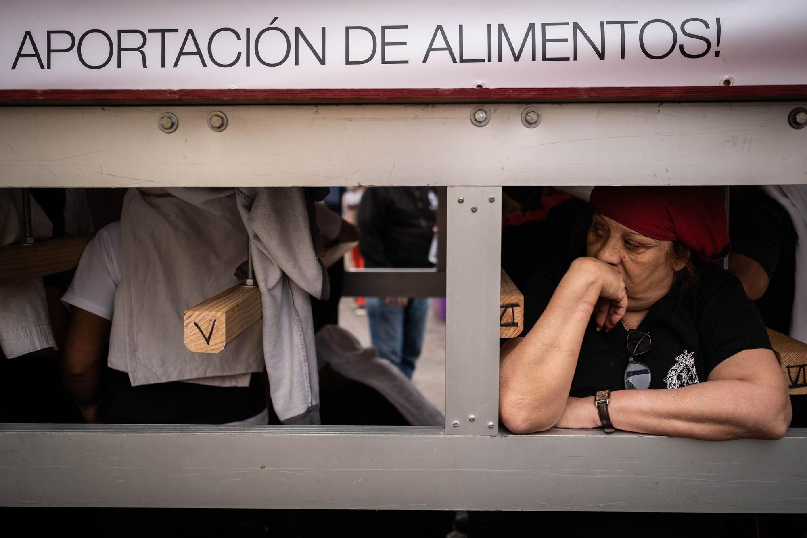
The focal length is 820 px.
Operator: What's the depth of the person in black jacket seen at (x=397, y=248) in this frame in metres? Return JSON.
Robot: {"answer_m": 4.44}
Operator: Any idea how wide the woman with red headscarf is in metres? Return JSON.
Robot: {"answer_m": 0.49}
Operator: Please identify which of the vertical metal post seen at (x=472, y=310) and the white short-sleeve shirt seen at (x=105, y=288) is nearest the camera. Return JSON.
Robot: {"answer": "vertical metal post"}
Operator: Longest side of the vertical metal post seen at (x=472, y=310) — how long in metres? Return JSON.
Robot: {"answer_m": 0.43}
